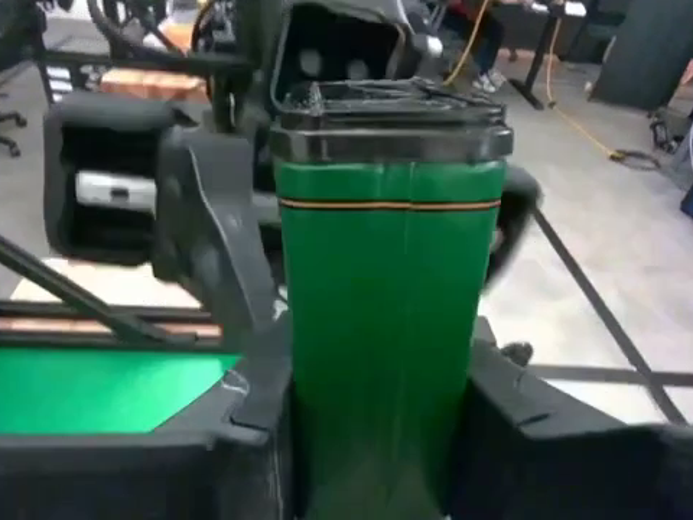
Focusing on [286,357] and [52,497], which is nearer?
[52,497]

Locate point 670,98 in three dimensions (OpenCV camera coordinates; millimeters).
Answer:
(2969, -1476, 4394)

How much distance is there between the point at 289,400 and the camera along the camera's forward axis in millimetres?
73

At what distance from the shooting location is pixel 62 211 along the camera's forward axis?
0.160 meters

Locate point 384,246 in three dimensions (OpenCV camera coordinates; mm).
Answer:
(5, -2, 61)

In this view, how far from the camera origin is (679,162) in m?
3.565

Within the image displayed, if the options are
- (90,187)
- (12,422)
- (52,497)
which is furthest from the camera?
(12,422)

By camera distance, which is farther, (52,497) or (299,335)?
(299,335)

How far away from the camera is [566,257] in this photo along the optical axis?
2509mm

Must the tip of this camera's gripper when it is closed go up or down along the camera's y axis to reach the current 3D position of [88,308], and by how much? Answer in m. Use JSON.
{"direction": "down", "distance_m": 0.045}

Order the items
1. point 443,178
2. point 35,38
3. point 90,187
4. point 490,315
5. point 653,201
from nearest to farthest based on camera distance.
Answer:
point 443,178
point 90,187
point 35,38
point 490,315
point 653,201

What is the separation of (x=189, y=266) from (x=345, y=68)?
95mm

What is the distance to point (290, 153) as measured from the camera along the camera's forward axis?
0.057 m

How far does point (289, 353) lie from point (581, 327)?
2277 millimetres

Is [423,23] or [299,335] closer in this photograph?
[299,335]

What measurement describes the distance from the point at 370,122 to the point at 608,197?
3.552m

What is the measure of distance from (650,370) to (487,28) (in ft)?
11.850

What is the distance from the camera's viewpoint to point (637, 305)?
7.450 ft

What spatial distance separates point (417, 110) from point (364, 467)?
5.4 centimetres

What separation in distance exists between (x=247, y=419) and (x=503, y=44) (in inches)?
208.29

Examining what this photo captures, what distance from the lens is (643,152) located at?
12.555 ft

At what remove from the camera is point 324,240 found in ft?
0.198

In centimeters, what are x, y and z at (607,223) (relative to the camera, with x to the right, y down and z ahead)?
(155.3, -22.0, 285.8)

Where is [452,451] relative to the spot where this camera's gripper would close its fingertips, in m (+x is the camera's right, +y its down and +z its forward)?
(0.012, 0.013, -0.032)

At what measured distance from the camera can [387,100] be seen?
6.2 centimetres

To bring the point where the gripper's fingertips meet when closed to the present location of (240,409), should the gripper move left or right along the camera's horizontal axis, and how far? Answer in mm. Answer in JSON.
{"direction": "left", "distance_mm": 20}

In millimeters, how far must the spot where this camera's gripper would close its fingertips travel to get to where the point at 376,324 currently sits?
46
